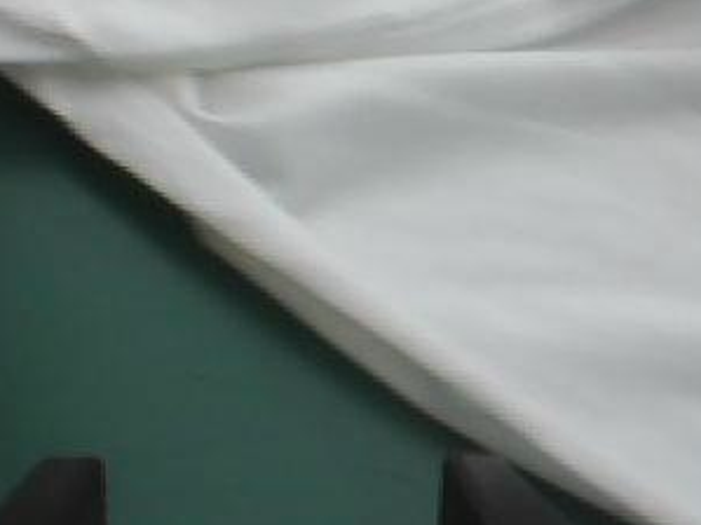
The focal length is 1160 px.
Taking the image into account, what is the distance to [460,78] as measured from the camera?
0.287 m

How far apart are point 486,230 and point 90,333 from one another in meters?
0.093

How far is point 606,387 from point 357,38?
10.2 centimetres

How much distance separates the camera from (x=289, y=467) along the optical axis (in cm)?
24.2

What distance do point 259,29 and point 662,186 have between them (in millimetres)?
104

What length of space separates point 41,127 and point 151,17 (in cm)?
3.8

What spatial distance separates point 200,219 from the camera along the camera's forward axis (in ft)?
0.841

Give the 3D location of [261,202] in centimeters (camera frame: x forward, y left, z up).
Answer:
(25.0, 1.9, 1.3)

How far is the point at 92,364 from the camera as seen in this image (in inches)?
9.70

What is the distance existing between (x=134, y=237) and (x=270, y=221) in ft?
0.118

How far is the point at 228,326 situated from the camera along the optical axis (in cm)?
25.5

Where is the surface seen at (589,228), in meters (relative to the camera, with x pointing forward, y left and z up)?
(0.274, -0.055, 0.008)

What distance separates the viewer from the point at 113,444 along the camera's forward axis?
238mm

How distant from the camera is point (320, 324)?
0.833 ft

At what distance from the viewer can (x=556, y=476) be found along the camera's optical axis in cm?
24.5

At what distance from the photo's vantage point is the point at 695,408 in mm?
255

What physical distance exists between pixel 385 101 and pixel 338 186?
27 millimetres

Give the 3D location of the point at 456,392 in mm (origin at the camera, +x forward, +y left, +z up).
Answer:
(249, -22, -28)
